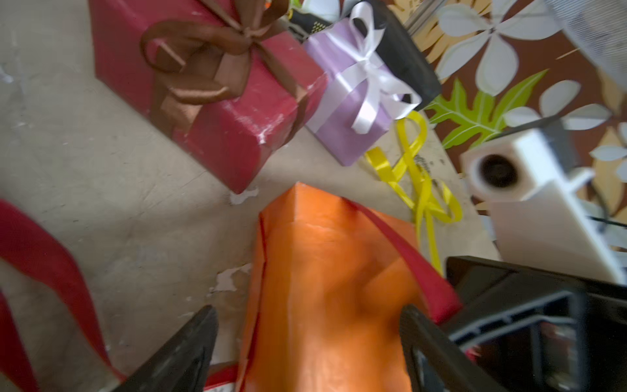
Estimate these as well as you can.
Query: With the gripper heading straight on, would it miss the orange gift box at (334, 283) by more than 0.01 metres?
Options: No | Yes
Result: Yes
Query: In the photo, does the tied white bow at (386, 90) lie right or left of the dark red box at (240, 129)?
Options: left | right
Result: right
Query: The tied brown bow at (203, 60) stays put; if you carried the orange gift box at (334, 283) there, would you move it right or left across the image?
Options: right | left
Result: left
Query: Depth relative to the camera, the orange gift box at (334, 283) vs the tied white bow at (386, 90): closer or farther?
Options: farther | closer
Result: closer
